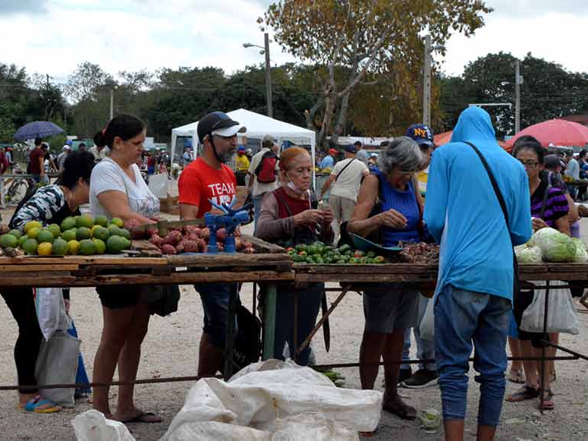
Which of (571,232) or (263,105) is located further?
(263,105)

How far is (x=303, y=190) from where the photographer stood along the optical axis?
4957 millimetres

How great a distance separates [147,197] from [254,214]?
1034 cm

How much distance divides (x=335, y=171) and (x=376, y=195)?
24.6ft

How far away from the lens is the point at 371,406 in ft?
12.2

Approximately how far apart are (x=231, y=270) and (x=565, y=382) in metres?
3.51

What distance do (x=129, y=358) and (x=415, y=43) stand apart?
94.0ft

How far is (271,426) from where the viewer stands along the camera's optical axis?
3.63 m

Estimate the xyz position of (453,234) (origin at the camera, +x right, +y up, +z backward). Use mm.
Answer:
(820, -70, -3991)

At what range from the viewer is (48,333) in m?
5.11

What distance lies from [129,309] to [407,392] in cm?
241

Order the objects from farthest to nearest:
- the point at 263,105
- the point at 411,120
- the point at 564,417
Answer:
the point at 263,105 → the point at 411,120 → the point at 564,417

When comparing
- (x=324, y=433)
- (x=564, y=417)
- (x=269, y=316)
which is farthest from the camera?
(x=564, y=417)

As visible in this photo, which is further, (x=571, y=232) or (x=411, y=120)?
(x=411, y=120)

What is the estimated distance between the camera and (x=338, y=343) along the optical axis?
7254mm

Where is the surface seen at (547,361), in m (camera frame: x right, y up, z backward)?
(1.92, -1.07, -5.86)

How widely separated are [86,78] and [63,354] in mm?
77494

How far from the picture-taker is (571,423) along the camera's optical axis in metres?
5.26

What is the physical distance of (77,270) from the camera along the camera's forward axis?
3.77 m

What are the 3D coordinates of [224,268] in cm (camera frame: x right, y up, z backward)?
(-36, -25, -405)

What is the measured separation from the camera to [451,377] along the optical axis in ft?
13.2

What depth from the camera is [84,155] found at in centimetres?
514

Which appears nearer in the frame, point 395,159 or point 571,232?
point 395,159
